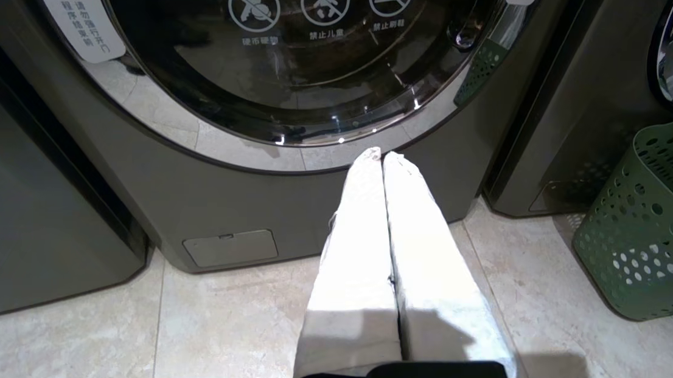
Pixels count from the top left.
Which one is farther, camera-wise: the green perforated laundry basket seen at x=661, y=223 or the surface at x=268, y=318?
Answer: the surface at x=268, y=318
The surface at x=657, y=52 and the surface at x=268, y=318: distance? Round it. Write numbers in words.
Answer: thirty inches
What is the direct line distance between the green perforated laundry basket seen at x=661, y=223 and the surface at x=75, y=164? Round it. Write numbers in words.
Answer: thirty-six inches
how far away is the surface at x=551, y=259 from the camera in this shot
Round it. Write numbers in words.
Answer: thirty-three inches
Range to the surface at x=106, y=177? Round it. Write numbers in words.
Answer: twenty-three inches
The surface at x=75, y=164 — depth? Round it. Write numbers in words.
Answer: twenty-four inches
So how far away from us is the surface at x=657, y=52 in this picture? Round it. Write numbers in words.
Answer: twenty-two inches
